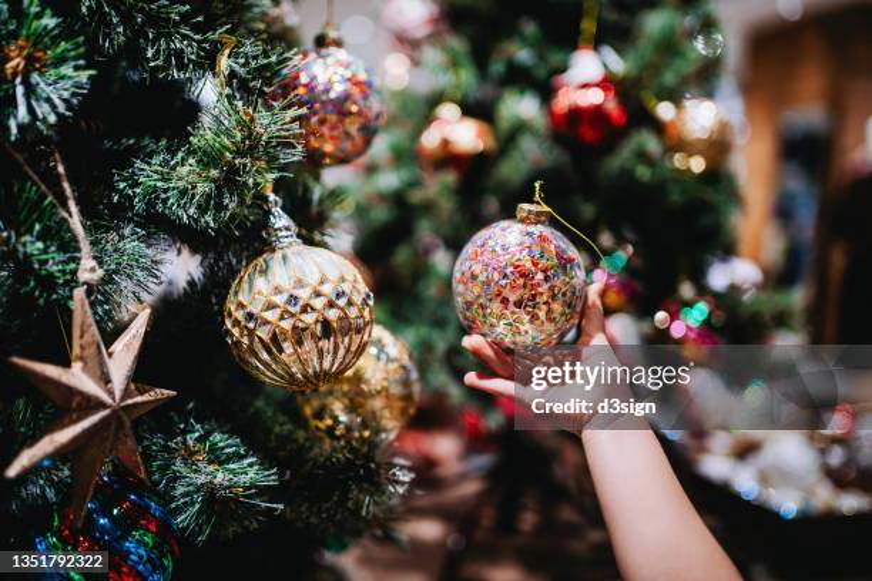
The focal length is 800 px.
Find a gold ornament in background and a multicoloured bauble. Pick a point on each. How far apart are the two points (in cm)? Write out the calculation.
Gold ornament in background: at (297, 312), depth ≈ 42.3 cm
Multicoloured bauble: at (519, 282), depth ≈ 45.9 cm
Gap in the image plane ≈ 12.2 cm
Depth gap = 45.9 - 42.3 = 3.6 cm
Straight-line distance = sqrt(gap in the image plane^2 + depth gap^2) = sqrt(12.2^2 + 3.6^2) = 12.7 cm
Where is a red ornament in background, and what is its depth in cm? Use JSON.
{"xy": [586, 101], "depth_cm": 75.2}
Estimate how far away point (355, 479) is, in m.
0.503
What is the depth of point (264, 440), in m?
0.510
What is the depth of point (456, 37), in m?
1.024
